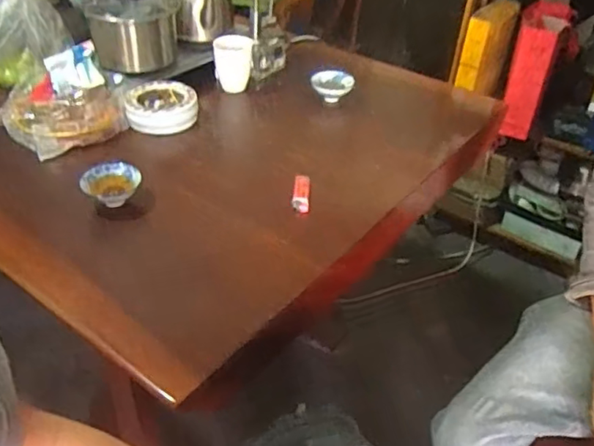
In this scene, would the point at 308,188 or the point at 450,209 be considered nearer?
the point at 308,188

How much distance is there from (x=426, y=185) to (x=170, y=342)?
1.600 feet

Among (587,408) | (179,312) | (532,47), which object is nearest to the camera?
(179,312)

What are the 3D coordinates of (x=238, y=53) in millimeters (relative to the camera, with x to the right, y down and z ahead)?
(-116, -335, 1144)

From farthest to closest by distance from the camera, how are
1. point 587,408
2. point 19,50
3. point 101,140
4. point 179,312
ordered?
point 19,50 → point 101,140 → point 587,408 → point 179,312

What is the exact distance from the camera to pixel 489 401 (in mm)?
854

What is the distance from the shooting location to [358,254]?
794mm

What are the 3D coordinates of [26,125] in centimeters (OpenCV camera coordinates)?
(-44.0, -15.8, 93.7)

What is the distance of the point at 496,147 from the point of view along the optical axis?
1.798m

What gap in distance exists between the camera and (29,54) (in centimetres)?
109.3

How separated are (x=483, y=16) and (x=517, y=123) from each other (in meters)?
0.305

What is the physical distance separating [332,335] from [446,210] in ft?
2.135

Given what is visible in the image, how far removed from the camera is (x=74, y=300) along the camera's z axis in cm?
69.9

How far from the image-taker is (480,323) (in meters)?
1.658

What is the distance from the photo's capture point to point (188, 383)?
0.596 m

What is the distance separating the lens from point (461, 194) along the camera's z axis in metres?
1.863

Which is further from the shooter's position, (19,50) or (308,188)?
(19,50)

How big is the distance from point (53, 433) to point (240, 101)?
83.4 centimetres

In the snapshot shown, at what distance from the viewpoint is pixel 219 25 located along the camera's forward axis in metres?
1.170

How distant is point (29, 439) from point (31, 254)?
0.458 metres

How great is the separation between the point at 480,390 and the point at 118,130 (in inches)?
28.61

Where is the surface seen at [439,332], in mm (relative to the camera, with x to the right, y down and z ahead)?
(401, 308, 1622)
